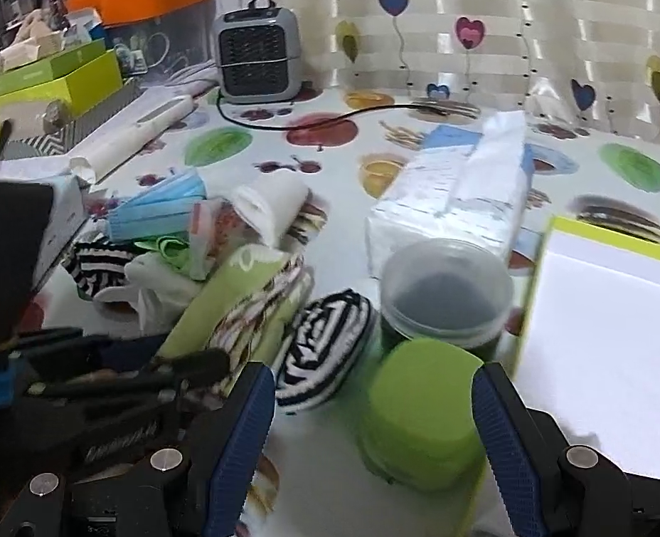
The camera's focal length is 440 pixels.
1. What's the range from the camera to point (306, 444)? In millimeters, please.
I'd estimate 215 millimeters.
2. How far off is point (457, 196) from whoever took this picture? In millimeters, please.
It's about 232 millimeters away.
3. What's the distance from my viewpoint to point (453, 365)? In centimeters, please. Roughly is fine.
Close to 17 centimeters.
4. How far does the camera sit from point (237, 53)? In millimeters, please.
It's 524 millimeters away.
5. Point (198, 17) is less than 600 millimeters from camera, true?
nope
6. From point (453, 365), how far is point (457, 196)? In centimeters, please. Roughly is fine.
~10 centimeters
